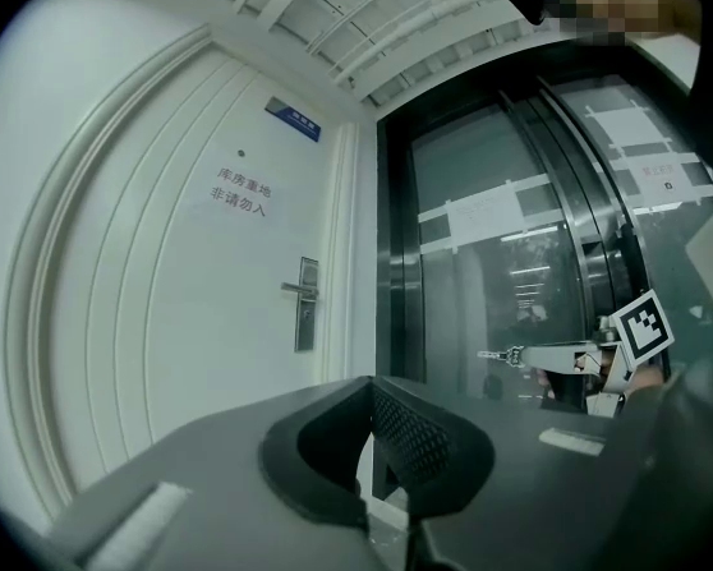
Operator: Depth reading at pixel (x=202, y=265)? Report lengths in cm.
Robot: 45.7
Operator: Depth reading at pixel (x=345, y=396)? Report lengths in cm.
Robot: 8.5
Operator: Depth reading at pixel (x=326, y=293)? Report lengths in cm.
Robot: 71.1
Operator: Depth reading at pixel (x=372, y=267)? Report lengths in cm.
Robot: 91.4
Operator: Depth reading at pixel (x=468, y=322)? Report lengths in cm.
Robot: 71.4
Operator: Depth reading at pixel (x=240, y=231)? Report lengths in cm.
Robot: 54.0
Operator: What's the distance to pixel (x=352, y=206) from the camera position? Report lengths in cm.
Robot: 83.3
